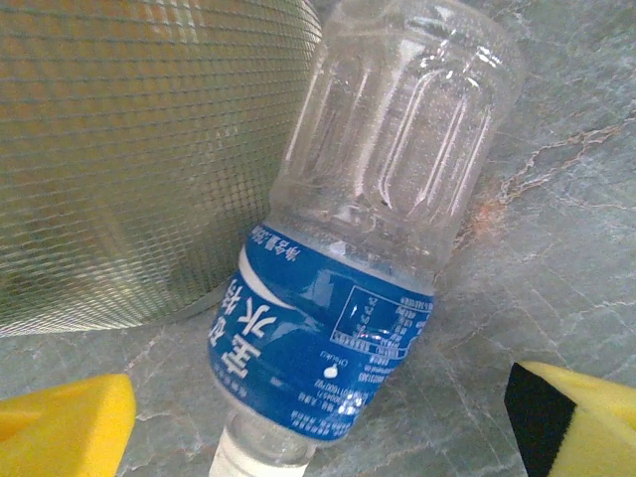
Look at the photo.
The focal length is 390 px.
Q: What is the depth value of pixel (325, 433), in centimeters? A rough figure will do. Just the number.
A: 10
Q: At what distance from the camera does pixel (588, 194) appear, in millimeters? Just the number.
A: 136
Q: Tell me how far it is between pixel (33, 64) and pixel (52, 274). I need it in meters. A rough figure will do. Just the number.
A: 0.06
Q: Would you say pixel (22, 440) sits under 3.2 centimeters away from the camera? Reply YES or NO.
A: NO
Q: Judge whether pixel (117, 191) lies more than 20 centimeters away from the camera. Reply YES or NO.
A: NO
